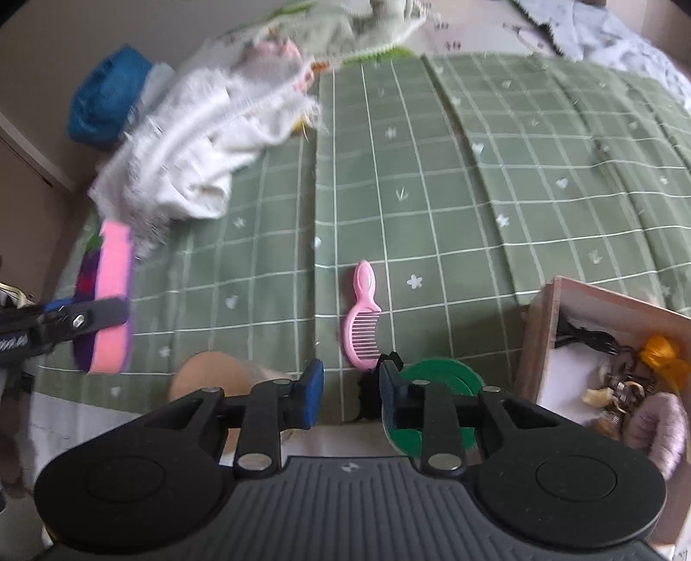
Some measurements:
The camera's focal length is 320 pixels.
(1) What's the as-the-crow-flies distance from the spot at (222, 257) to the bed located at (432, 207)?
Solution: around 23.3 cm
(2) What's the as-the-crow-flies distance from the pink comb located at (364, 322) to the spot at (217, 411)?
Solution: around 20.9 cm
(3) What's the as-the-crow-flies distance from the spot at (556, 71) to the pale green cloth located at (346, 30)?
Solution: around 38.7 cm
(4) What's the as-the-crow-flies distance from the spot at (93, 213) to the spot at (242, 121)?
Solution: around 38.0 cm
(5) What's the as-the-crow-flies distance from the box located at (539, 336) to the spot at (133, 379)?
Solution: around 41.8 cm
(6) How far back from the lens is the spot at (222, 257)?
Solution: around 34.3 cm
